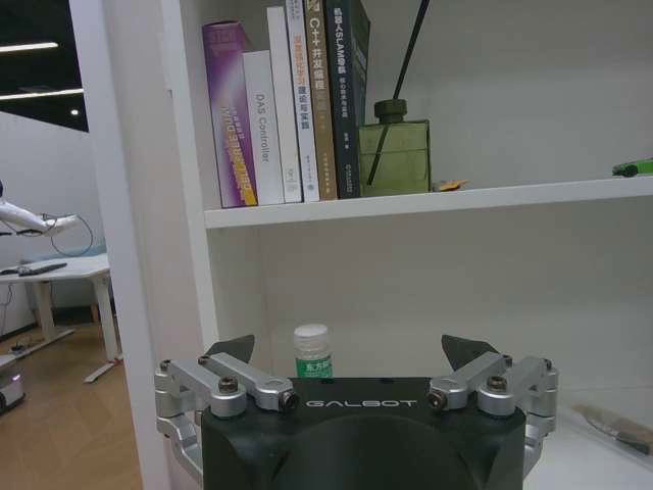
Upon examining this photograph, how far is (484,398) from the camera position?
12.5cm

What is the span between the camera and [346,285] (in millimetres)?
658

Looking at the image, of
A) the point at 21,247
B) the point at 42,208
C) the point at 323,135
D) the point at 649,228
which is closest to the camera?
the point at 323,135

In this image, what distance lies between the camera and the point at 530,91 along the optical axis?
605mm

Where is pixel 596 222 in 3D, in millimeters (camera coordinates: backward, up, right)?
(-624, 41, 424)

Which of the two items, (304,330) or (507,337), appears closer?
(304,330)

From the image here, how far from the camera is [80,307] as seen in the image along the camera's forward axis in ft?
12.920

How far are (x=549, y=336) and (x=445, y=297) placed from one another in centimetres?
18.4

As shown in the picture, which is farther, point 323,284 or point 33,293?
point 33,293

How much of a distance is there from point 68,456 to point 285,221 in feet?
6.804

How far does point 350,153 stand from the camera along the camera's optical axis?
17.55 inches

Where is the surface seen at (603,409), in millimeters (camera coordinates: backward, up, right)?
(-582, -238, 407)

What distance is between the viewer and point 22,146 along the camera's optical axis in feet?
12.664

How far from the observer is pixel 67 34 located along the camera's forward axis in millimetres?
4413

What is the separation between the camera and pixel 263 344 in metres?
0.639

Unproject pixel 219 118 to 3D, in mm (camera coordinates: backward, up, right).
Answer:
(-455, 147, -121)

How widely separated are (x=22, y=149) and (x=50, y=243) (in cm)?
95.0

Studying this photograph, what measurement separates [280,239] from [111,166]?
0.299 meters

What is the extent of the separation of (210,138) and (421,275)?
38.5 centimetres

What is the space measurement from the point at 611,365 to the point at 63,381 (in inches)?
118.32

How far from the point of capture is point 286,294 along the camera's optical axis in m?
0.665

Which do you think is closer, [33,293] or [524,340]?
[524,340]

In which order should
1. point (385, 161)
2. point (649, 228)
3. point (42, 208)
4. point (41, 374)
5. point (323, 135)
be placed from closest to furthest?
point (323, 135)
point (385, 161)
point (649, 228)
point (41, 374)
point (42, 208)
